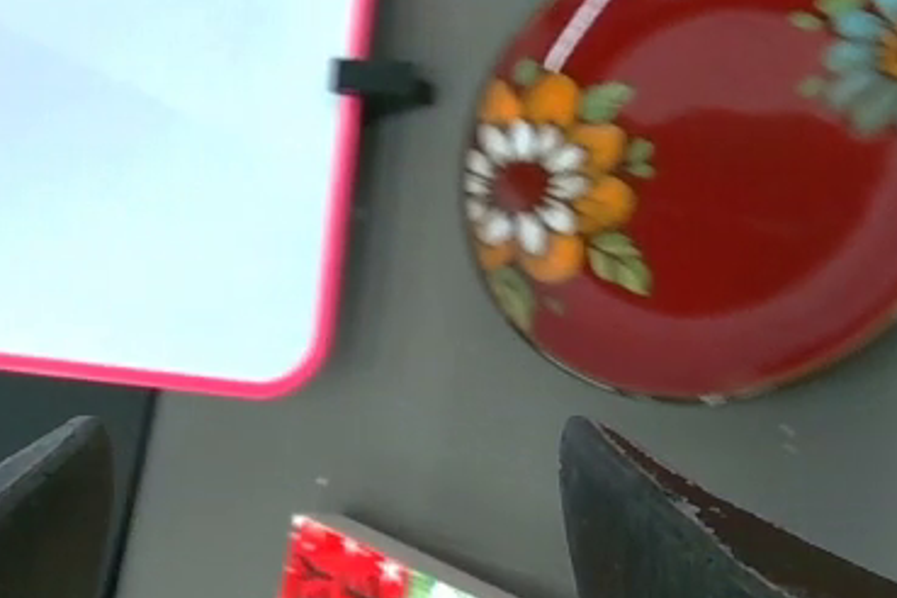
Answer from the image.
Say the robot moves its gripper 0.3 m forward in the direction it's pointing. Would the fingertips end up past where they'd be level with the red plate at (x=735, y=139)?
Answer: yes
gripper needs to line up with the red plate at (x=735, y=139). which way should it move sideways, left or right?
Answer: right
